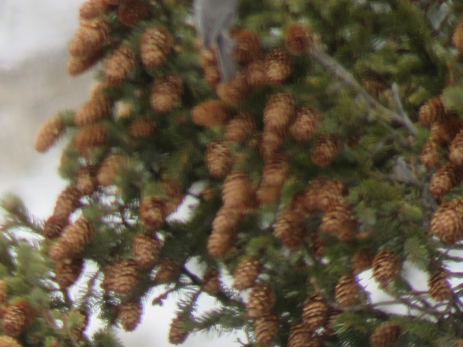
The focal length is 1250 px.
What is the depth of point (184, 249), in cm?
140.9
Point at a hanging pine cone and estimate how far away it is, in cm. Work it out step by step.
Position in the image: (223, 231)
Endpoints: (214, 257), (231, 208)
Size in the image = sqrt((231 - 214)^2 + (257 - 208)^2) = 52 px
Actual size ≈ 5.5 cm
Distance from the camera = focal length * actual size / size in the image = 1250 * 5.5 / 52 = 132.2 cm
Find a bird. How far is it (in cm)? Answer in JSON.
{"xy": [218, 17], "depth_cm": 126.5}
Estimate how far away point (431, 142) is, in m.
1.182
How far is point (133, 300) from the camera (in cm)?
141.4
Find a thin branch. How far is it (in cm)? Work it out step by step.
Position in the image: (361, 90)
Endpoints: (310, 48), (417, 134)
Size in the image = sqrt((417 - 310)^2 + (134 - 48)^2) = 137 px
Actual size ≈ 13.5 cm
Distance from the camera = focal length * actual size / size in the image = 1250 * 13.5 / 137 = 123.2 cm
